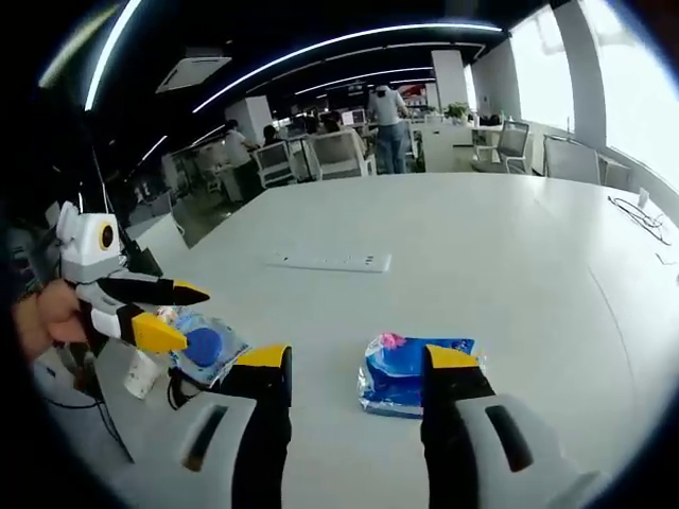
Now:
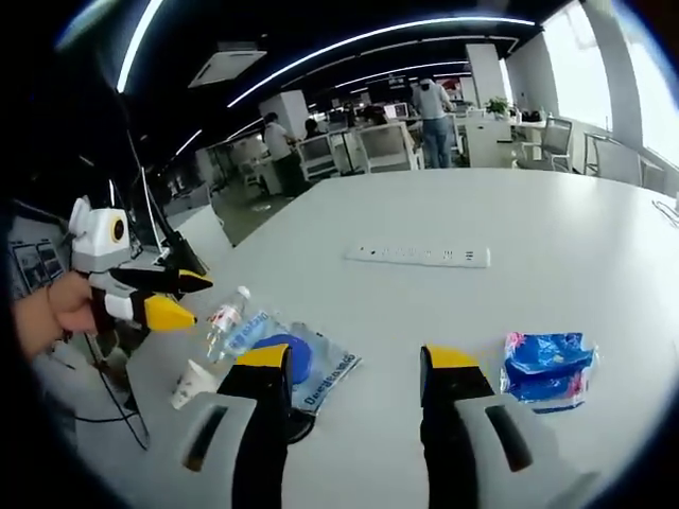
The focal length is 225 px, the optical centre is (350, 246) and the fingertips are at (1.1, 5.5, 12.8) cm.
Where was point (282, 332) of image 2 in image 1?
[203, 326]
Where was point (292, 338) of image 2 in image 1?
[209, 331]
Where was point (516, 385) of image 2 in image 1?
[384, 386]
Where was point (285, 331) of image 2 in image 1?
[206, 325]
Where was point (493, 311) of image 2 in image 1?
[378, 313]
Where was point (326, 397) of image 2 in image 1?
[220, 375]
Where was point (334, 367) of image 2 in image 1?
[234, 354]
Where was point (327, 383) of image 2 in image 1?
[223, 365]
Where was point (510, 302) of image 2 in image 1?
[399, 305]
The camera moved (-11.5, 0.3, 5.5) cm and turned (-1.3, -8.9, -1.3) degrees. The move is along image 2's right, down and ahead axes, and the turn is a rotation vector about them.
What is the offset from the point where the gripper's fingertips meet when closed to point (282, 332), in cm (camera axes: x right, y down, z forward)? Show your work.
In image 1: (203, 326)
Lens distortion: too large to triangulate
Estimated depth ≈ 32.9 cm
Right of the camera ≈ -10.9 cm
Down from the camera ≈ 13.7 cm
From the fingertips = (right, down, depth) - fingertips = (-10.9, 13.7, 32.9) - (1.1, 5.5, 12.8) = (-12.0, 8.2, 20.1) cm
If I closed now, would that point be between the fingertips? no
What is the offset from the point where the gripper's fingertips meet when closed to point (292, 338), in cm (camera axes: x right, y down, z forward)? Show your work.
In image 1: (209, 331)
Lens distortion: too large to triangulate
Estimated depth ≈ 30.6 cm
Right of the camera ≈ -8.7 cm
Down from the camera ≈ 13.7 cm
From the fingertips = (right, down, depth) - fingertips = (-8.7, 13.7, 30.6) - (1.1, 5.5, 12.8) = (-9.8, 8.2, 17.8) cm
If I closed now, would that point be between the fingertips? no
